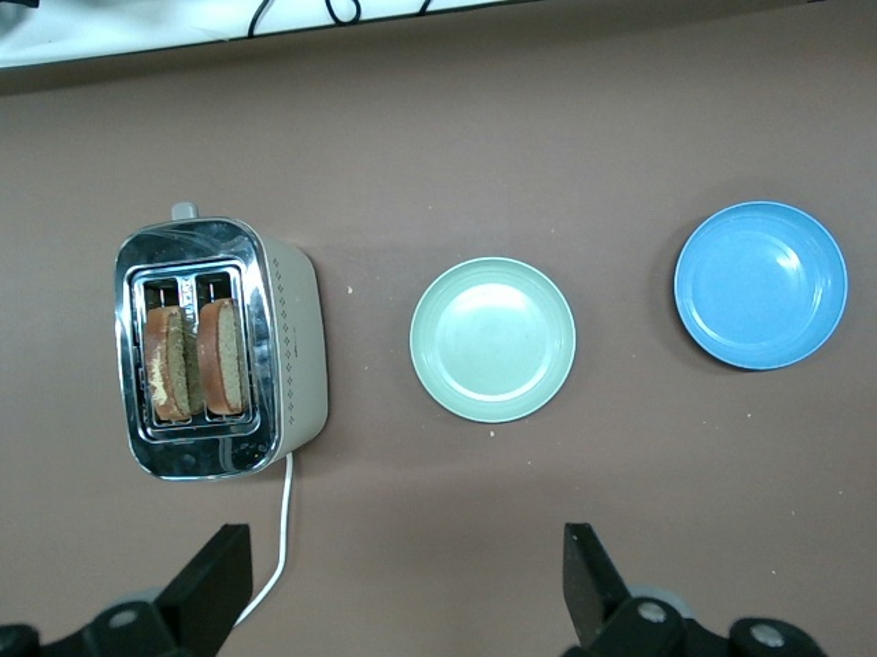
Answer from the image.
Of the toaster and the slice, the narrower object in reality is the slice.
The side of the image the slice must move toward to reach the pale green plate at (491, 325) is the right.
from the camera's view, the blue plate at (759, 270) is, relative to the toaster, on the right.
